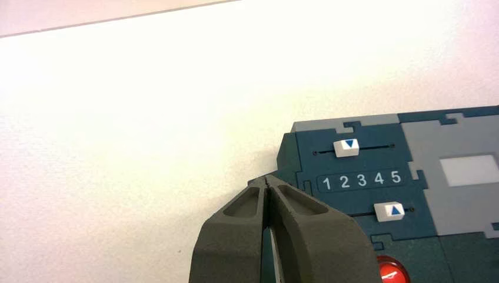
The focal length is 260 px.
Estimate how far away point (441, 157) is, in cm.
22.5
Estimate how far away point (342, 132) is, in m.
0.233
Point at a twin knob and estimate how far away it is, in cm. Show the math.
Location: (389, 211)
Edge pixels: (375, 213), (403, 210)
Span in the image = √((403 − 375)² + (213 − 210)²) = 28 px
Actual span ≈ 2.1 cm
Depth = focal length × actual span ÷ span in the image = 260 × 2.1 ÷ 28 = 19.5 cm
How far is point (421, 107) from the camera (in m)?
0.341
